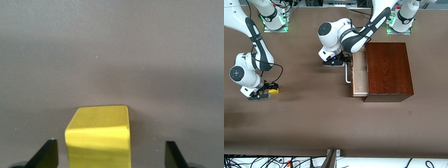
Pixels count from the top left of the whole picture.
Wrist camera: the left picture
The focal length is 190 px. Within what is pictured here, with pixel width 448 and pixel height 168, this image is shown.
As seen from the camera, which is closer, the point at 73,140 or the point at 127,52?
the point at 73,140

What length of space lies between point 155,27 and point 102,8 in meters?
0.051

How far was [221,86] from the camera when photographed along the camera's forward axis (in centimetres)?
18.0

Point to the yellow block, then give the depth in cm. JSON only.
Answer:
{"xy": [99, 150], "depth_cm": 15.0}

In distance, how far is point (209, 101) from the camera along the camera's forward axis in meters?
0.184

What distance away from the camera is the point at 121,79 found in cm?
18.7

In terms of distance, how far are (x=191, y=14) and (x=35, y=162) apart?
0.171m

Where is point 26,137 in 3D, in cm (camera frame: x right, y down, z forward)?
(-9.0, 5.6, 21.0)

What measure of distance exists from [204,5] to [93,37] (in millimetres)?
106

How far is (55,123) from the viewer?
0.668ft

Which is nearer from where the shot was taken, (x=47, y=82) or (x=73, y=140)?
(x=73, y=140)

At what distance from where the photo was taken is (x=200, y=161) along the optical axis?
20.0 cm

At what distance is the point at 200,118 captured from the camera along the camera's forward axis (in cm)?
18.9

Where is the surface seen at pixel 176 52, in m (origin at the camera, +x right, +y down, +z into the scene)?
(0.061, -0.030, 0.176)

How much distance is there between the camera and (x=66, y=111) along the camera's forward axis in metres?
0.199

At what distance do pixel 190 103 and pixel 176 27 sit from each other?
0.253 feet

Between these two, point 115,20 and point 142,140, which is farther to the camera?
point 142,140

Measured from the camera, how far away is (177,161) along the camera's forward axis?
0.117 metres
